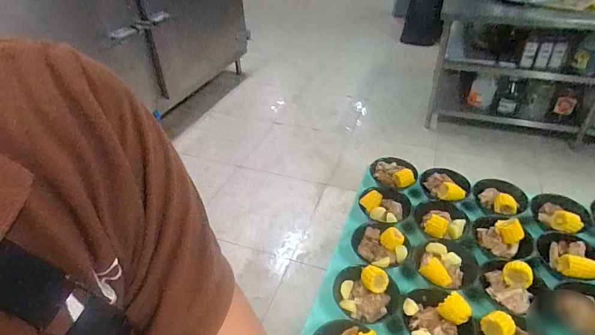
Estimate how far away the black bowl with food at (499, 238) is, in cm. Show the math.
Edge pixels: (474, 238), (533, 238)
True span ≈ 14.8 cm
Span in the image = 533 − 474 = 59 px
Focal length ≈ 370 px
Depth = focal length × true span / span in the image = 370 × 14.8 / 59 = 92.8 cm
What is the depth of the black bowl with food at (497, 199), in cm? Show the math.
Edge pixels: (473, 194), (528, 199)
True span ≈ 15.2 cm
Span in the image = √((528 − 473)² + (199 − 194)²) = 55 px
Depth = focal length × true span / span in the image = 370 × 15.2 / 55 = 102.3 cm
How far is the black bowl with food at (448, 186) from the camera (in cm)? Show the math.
Edge pixels: (420, 179), (470, 189)
True span ≈ 14.9 cm
Span in the image = √((470 − 420)² + (189 − 179)²) = 51 px
Depth = focal length × true span / span in the image = 370 × 14.9 / 51 = 108.1 cm
